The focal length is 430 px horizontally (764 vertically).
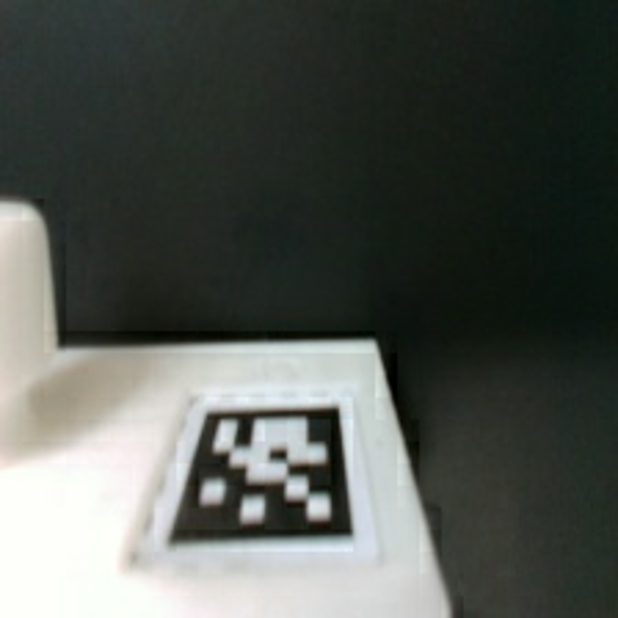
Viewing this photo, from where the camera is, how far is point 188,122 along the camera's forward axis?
0.085 meters

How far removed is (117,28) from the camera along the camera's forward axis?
82 mm

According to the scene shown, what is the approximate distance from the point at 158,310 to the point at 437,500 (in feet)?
0.213

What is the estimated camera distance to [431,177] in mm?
87

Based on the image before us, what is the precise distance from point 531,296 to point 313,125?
0.049 meters

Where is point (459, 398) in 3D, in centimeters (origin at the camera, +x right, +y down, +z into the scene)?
(3.1, 1.1, 9.4)

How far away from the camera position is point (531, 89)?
84 millimetres

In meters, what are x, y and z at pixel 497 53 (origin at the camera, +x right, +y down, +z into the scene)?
(0.035, -0.027, 0.083)

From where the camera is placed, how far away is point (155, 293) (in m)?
0.091

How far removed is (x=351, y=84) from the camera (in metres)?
0.084

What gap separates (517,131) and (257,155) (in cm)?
5.1

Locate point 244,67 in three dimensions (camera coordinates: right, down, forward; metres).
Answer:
(-0.013, -0.025, 0.083)

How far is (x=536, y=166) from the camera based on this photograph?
0.283 ft

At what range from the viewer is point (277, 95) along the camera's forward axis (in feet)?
0.276

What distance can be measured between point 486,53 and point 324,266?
0.126 ft

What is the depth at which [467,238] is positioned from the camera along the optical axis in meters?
0.089

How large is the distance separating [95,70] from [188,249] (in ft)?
0.084

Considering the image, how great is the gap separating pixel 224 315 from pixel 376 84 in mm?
40
